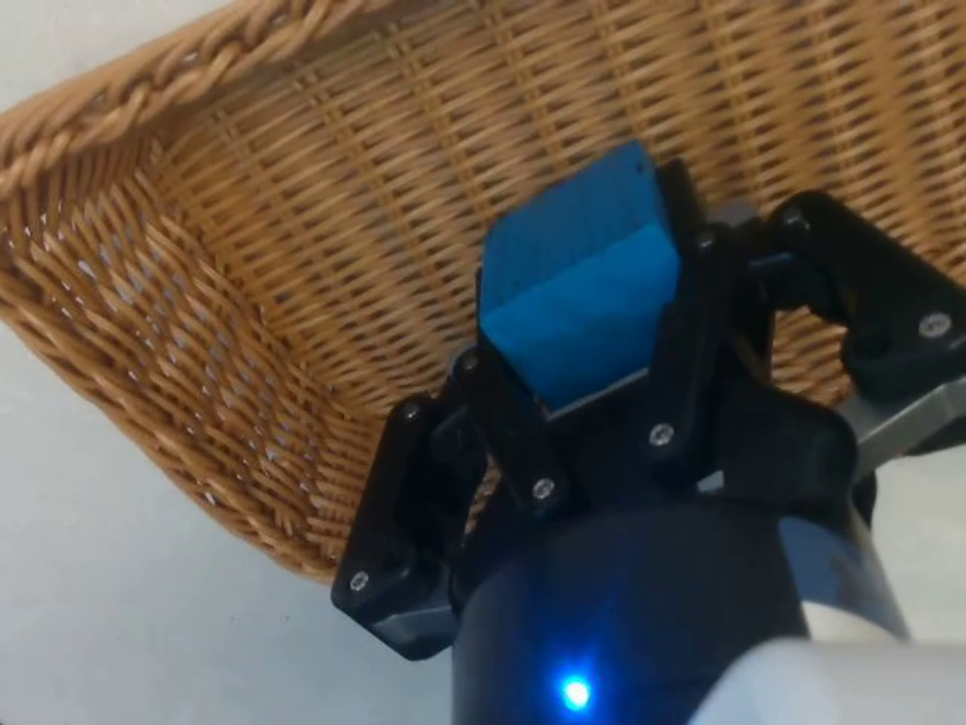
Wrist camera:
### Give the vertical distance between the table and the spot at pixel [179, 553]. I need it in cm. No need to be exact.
~0cm.

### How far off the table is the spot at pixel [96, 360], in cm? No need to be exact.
~6cm.

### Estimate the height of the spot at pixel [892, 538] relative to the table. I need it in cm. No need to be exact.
~0cm.

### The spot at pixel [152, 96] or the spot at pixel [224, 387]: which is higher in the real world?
The spot at pixel [152, 96].

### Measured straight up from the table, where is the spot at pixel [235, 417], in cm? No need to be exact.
~4cm.

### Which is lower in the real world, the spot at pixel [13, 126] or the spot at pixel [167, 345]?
The spot at pixel [167, 345].

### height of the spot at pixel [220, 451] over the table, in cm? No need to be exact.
~5cm.

